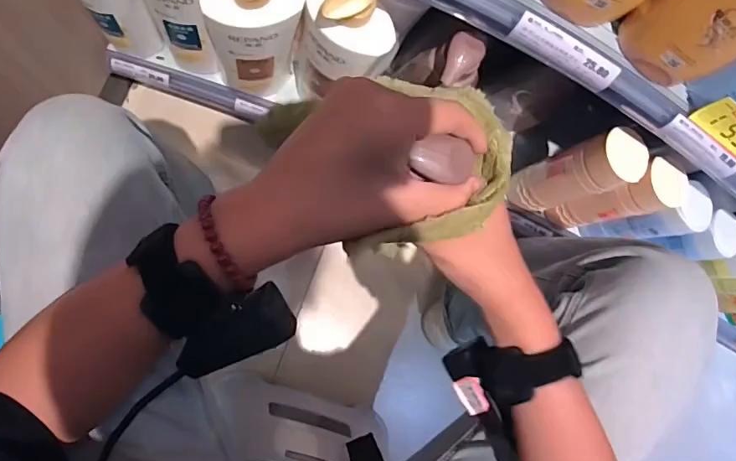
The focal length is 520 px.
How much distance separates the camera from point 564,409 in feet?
0.93

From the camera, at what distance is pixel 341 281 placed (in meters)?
0.79

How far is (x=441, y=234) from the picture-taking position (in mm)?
260

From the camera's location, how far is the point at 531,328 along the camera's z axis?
29.4 cm

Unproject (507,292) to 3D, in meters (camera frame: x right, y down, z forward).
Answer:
(0.082, 0.035, 0.295)

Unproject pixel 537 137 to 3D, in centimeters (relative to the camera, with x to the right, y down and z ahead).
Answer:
(22.9, -13.0, 66.6)

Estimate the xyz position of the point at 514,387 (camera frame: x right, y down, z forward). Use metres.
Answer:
(0.092, 0.096, 0.299)

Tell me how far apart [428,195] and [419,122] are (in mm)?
43

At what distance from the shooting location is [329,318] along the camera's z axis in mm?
776

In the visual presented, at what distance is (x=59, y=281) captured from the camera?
0.26 metres

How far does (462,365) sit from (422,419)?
0.47 metres

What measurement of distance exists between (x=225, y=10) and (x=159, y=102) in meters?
0.41

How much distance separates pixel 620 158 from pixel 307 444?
44.7cm

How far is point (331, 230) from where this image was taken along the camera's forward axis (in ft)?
0.79

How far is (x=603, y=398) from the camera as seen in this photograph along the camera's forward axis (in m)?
0.32

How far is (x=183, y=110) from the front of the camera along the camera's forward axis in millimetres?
765

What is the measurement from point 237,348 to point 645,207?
43.1 cm
